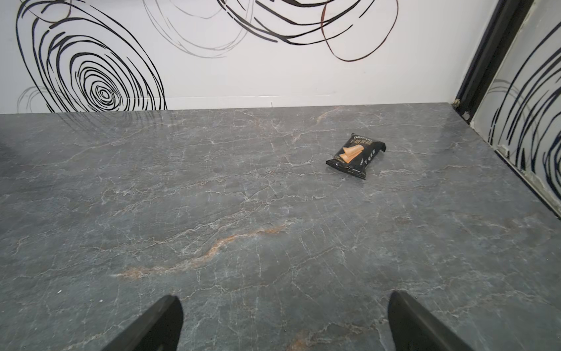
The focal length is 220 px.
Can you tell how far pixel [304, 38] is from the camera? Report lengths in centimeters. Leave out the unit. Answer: 39.6
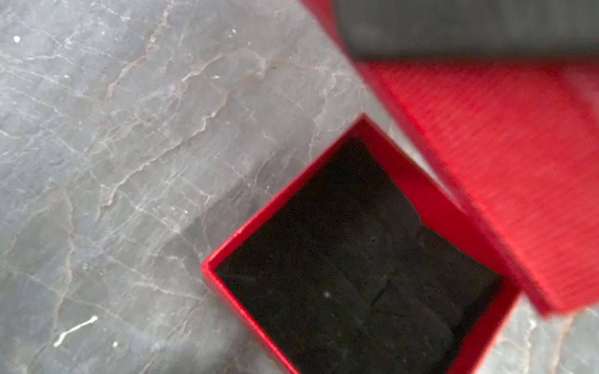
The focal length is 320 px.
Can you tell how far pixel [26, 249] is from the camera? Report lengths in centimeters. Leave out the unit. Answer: 10.8
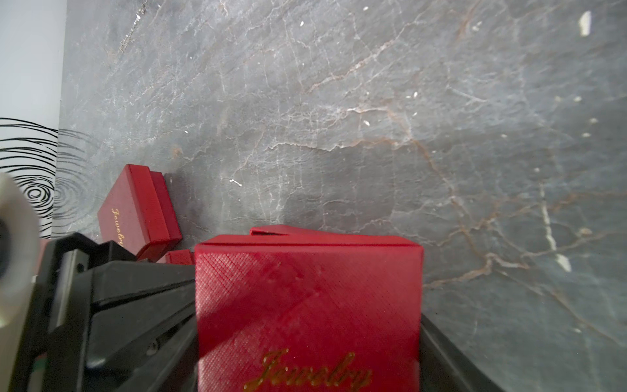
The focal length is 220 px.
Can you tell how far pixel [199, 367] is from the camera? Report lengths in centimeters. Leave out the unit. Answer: 8.0
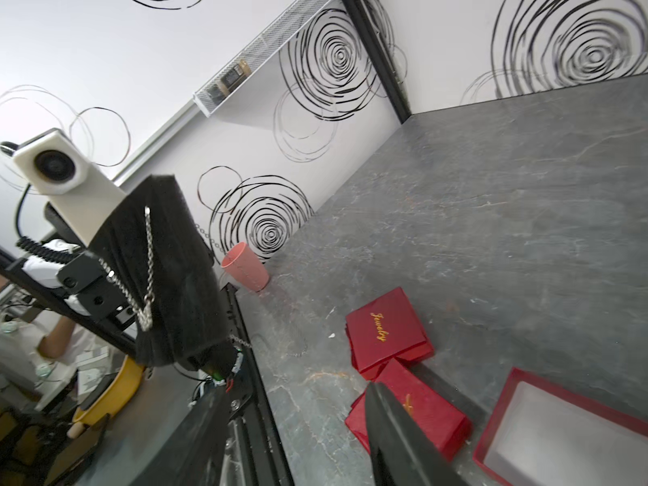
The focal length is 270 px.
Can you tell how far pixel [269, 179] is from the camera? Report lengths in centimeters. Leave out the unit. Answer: 76.4
